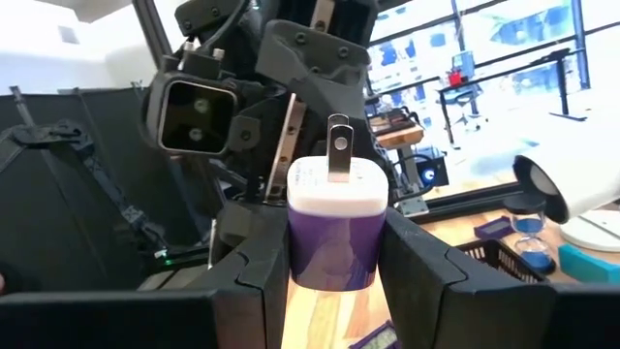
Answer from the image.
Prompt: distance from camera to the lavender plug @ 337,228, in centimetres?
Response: 9

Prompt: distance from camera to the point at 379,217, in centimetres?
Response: 9

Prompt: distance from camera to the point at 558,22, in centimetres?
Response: 329

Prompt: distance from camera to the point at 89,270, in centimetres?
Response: 235

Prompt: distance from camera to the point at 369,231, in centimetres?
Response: 9

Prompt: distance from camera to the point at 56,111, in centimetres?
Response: 235

